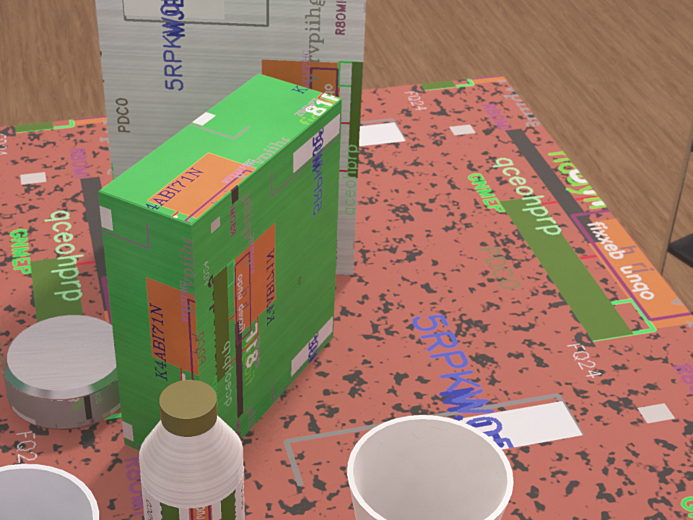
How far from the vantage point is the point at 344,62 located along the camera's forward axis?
2.752ft

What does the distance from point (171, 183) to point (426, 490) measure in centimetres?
23.6

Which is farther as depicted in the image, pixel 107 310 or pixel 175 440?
pixel 107 310

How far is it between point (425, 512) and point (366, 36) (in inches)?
103.93

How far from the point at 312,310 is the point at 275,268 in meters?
0.084

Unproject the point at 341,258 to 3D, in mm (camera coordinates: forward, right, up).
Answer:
(938, -4, 1)

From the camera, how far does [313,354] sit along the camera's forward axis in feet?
2.833

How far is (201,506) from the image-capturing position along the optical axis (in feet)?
2.128

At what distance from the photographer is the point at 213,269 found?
689mm

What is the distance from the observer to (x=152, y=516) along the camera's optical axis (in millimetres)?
665

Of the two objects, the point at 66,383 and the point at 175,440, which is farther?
the point at 66,383

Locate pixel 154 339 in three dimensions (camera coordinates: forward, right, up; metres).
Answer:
(0.719, -0.114, -0.047)

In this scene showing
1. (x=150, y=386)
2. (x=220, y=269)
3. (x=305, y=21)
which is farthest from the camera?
(x=305, y=21)

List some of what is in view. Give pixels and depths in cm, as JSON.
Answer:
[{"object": "bottle", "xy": [191, 459], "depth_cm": 63.9}, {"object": "can", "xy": [63, 373], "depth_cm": 79.4}]

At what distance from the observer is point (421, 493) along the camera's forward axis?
2.381 ft

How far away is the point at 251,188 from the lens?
70.0cm

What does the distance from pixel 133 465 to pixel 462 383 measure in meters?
0.235

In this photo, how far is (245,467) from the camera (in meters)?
0.779
